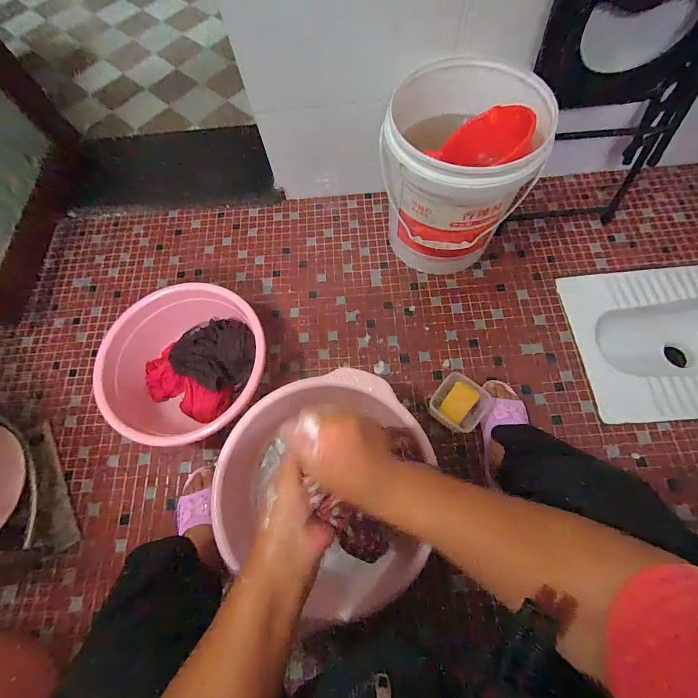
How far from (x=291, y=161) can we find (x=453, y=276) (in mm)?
553

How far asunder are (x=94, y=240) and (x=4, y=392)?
0.458 meters

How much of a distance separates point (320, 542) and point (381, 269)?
0.728m

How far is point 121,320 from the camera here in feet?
2.427

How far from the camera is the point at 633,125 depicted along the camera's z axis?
2.585ft

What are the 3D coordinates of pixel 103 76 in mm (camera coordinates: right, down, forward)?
(-826, -918, 1153)

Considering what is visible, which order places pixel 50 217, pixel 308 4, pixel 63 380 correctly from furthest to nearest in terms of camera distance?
pixel 50 217, pixel 63 380, pixel 308 4

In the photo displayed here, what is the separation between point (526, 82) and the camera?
0.664m

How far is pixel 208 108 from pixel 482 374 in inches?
45.68

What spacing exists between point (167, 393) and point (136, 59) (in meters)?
1.198

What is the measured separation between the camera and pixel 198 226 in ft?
3.280

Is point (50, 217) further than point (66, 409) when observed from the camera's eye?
Yes

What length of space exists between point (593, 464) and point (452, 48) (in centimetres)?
98.0

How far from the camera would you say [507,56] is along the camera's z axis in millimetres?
818

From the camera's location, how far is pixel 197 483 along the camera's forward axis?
72.0 centimetres

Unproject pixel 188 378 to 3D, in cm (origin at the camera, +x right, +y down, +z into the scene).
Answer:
(-36.1, 6.7, 76.9)

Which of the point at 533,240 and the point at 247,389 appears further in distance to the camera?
the point at 533,240

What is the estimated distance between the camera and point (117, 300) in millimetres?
934

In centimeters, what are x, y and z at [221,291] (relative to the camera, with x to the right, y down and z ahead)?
(-28.4, -12.8, 76.0)

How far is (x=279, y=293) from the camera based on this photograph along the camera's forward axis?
918 mm

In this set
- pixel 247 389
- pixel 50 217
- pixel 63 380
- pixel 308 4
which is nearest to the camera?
pixel 247 389

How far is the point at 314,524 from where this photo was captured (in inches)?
12.92

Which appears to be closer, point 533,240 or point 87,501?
point 87,501
